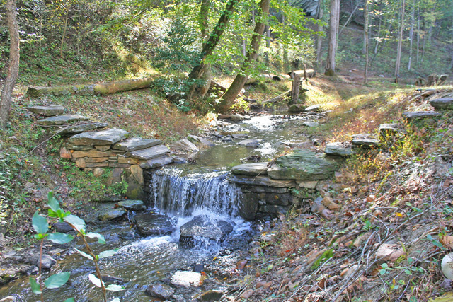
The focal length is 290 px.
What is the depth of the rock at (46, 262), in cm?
463.5
